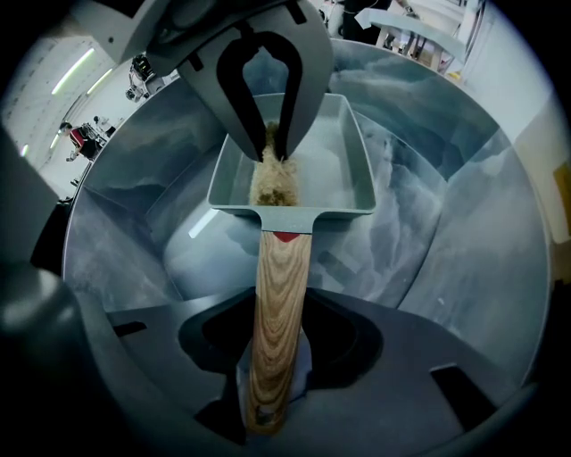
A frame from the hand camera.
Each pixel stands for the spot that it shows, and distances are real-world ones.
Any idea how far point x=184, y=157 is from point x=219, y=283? 19.3 cm
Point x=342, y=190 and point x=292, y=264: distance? 10.4 cm
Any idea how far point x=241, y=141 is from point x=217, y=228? 10.0 cm
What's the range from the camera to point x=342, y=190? 14.6 cm
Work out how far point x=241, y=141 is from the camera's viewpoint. 9.5 cm
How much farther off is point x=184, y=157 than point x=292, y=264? 7.2 cm
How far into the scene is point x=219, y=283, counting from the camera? 13.3 cm
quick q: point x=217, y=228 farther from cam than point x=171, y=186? No
